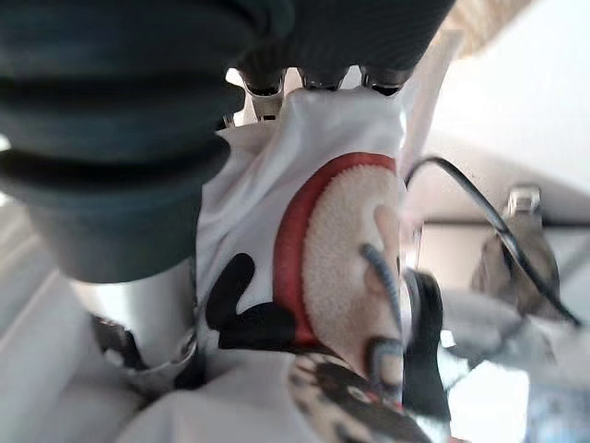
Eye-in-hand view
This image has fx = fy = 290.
1. Give me the depth of point (376, 411). Give it in cm.
6.7
2. how far between point (134, 418) and point (376, 411)
Give it in cm.
5.7
3. Work out how far point (139, 326) is from the camera's viewpoint. Give it in cm.
7.3
